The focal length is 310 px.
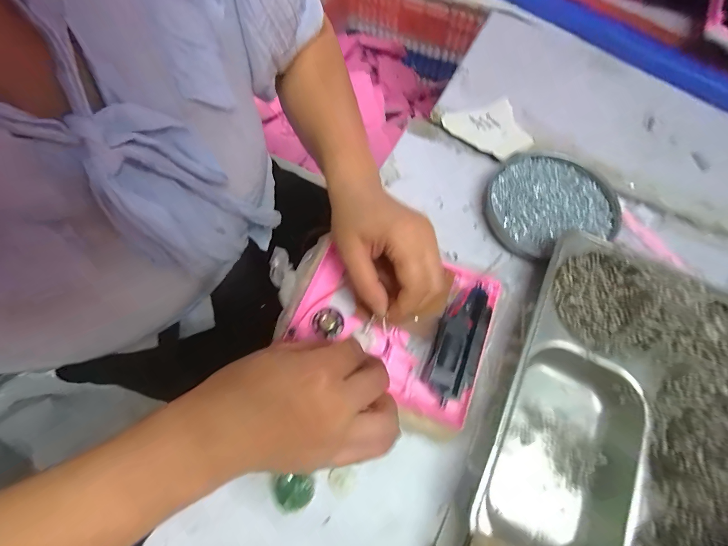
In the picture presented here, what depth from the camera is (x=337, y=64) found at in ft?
1.109

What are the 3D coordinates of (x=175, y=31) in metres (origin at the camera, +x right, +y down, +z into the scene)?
(-0.112, -0.144, 0.187)

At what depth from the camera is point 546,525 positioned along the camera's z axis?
24.8cm

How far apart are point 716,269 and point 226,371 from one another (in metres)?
0.523

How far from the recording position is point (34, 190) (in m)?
0.154

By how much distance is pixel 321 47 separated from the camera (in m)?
0.334

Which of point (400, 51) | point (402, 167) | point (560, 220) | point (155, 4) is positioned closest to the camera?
point (155, 4)

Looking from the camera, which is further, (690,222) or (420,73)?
(420,73)

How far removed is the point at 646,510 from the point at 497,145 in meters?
0.373

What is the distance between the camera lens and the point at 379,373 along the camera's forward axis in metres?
0.221

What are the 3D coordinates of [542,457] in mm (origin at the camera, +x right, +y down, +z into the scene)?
(154, 159, 270)

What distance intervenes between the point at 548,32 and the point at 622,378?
514 mm

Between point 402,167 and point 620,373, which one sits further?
point 402,167

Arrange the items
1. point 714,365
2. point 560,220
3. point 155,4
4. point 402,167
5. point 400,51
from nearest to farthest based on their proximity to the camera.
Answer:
1. point 155,4
2. point 714,365
3. point 560,220
4. point 402,167
5. point 400,51

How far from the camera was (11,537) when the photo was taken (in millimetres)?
153

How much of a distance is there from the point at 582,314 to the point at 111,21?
1.256 ft

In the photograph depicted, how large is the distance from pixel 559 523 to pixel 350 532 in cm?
16.6

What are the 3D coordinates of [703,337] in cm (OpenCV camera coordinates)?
(27.5, 5.2, 25.4)

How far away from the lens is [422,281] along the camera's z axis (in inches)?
9.22

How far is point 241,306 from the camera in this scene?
0.398 metres

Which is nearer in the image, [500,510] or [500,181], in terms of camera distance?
[500,510]

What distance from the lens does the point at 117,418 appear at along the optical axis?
61.8cm

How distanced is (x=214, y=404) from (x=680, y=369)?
346 millimetres
